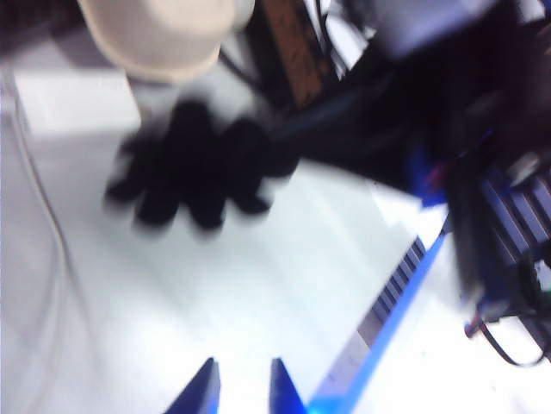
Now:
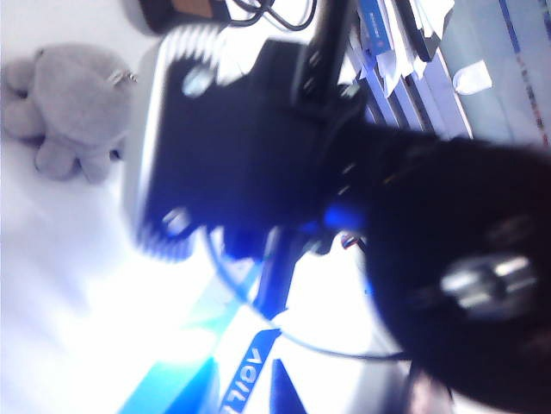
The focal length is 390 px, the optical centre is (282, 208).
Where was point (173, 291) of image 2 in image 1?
[299, 376]
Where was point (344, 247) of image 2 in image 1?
[470, 334]
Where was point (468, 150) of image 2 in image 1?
moved
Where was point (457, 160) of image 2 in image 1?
moved
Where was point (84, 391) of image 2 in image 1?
out of view
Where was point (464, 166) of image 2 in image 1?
moved
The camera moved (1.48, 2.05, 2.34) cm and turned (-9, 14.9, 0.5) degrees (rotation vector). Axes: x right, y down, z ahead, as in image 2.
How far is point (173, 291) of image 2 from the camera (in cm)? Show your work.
Match in image 1: (299, 376)
Lens distortion: small
Corrected for the turn = (299, 376) rotated by (9, -14.9, -0.5) degrees = (199, 310)
Disparity in x = 199 - 173 = 26 px
Pixels from centre = 199 - 282 = -83 px
Depth = (focal length * move right - pixels from centre * move ahead) / disparity = (390 * 1.48 - (-83) * 2.34) / 26 = (577.2 - (-194.22)) / 26 = 771.42 / 26 = 29.7 cm
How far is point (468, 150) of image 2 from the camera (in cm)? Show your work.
Match in image 1: it moved, so can't triangulate
Depth by eye ≈ 9.3 cm
